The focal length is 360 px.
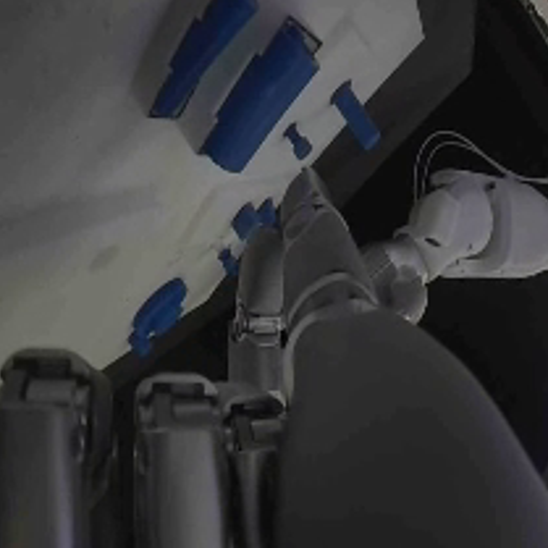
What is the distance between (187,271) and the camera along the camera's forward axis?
35.3cm

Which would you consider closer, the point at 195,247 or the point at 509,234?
the point at 195,247

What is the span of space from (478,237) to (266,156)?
0.305 meters

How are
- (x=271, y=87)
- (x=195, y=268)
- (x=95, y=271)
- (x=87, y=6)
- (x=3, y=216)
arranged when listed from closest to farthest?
(x=87, y=6) < (x=3, y=216) < (x=271, y=87) < (x=95, y=271) < (x=195, y=268)

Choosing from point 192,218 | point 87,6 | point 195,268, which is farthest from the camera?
point 195,268

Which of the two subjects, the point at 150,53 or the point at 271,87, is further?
the point at 271,87

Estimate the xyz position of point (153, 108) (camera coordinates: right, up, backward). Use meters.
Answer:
(-0.049, 0.054, -0.136)

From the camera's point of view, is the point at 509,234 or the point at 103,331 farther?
the point at 509,234

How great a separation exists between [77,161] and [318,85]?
0.540 ft

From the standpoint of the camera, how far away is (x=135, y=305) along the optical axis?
29.8cm

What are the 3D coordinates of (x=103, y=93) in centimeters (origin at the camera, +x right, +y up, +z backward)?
(-6.5, 5.7, -12.3)

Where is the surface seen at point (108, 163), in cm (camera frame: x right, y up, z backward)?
(-7.6, 4.2, -15.4)

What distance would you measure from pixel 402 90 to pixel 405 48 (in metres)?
0.124

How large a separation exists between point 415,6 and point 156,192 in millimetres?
234

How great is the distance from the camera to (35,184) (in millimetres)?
124

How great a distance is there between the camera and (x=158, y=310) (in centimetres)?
32.3

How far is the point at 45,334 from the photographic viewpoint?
0.193m

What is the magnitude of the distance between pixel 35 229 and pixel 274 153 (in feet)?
0.609

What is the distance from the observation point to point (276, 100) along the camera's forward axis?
0.525ft

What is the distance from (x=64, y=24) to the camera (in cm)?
9.1

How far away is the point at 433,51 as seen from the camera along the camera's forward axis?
0.380 m

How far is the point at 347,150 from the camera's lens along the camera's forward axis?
0.484 meters

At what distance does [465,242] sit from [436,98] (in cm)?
33.7
